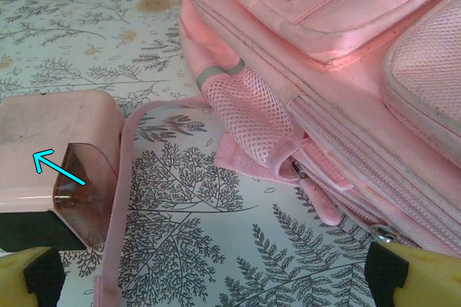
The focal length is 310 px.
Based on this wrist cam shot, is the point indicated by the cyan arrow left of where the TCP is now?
Yes

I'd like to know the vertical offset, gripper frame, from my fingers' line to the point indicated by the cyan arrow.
Up 5 mm

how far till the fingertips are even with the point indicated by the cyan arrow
60 mm

